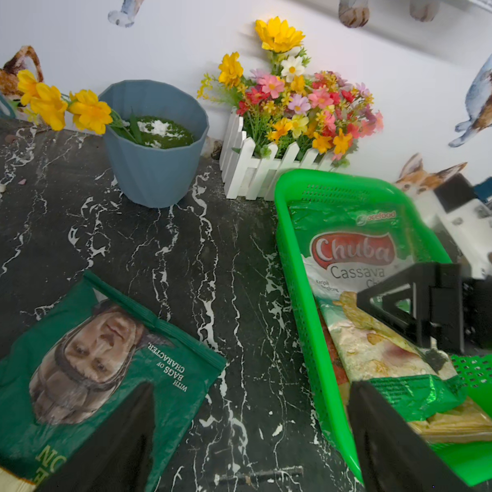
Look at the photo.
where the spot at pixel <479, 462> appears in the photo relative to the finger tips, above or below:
Below.
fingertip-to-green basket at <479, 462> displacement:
0.214 metres to the right, 0.209 metres down and 0.083 metres forward.
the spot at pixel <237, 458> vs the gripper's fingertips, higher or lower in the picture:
Lower.
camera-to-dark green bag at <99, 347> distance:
0.284 metres.
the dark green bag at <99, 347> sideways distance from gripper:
0.162 metres to the left.
